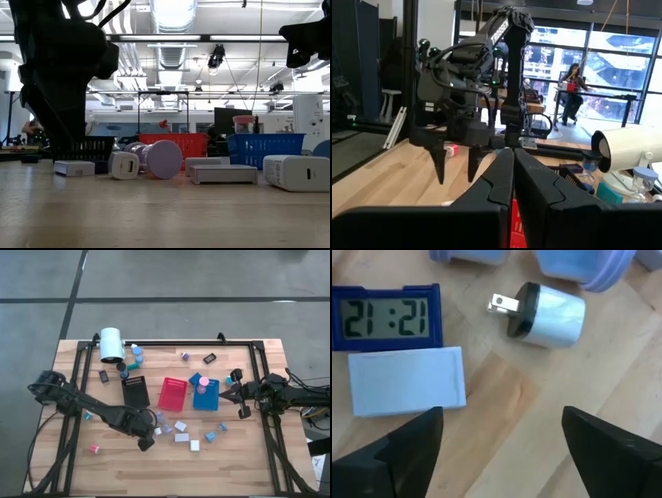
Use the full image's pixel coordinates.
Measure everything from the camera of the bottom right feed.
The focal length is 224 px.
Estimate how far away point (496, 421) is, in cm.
14.6
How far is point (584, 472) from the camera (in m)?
0.087
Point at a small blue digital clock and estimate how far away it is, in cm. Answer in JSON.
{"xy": [380, 316], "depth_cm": 11.7}
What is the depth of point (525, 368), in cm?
14.5
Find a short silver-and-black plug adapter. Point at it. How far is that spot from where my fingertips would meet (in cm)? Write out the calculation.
Where the fingertips would meet: at (504, 415), depth ≈ 11.0 cm
Short silver-and-black plug adapter: at (544, 313), depth ≈ 11.5 cm
Ahead = object depth - fingertip depth = 11.5 - 11.0 = 0.5 cm
Right of the fingertips ≈ 2.1 cm
Down from the fingertips ≈ -5.1 cm
Distance = √(ahead² + right² + down²) = √(0.5² + 2.1² + (-5.1)²) = 5.5 cm
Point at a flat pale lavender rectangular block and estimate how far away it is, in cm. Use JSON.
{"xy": [408, 381], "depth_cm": 12.0}
